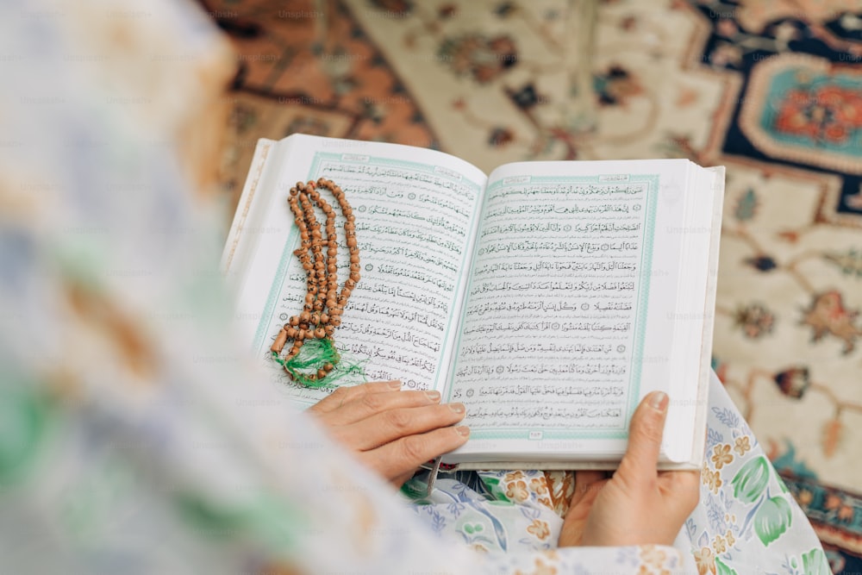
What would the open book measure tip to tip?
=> Approx. 34.9 cm
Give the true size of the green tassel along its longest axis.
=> Approx. 6.5 cm
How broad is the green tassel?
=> Approx. 3.5 cm
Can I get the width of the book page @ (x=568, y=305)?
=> Approx. 17.2 cm
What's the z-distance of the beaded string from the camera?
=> Approx. 86.9 cm
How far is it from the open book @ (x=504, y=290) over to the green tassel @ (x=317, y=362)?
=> Approx. 14.2 cm
